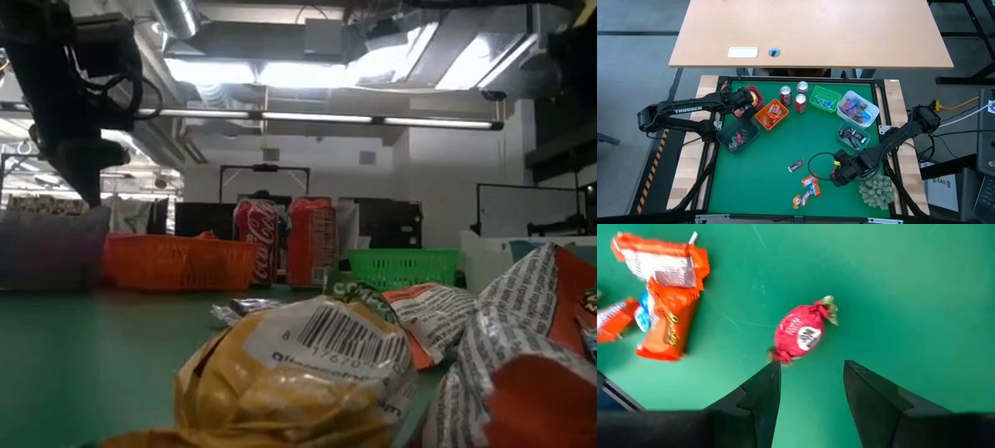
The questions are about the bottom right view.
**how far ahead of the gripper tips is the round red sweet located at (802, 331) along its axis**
1.6 inches.

